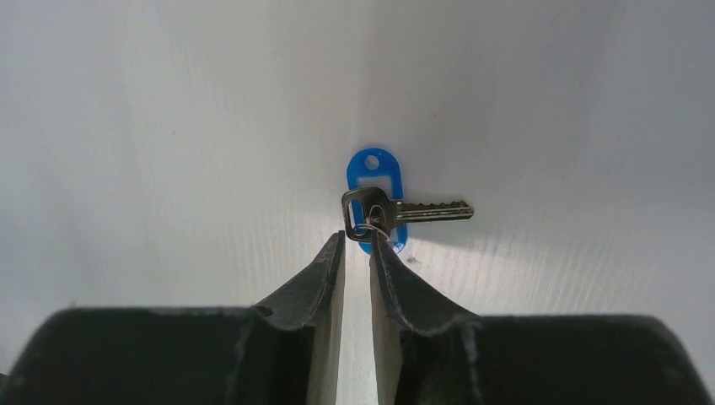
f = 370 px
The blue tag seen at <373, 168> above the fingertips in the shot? yes
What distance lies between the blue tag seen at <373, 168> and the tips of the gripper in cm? 3.2
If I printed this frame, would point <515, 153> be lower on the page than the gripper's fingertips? no
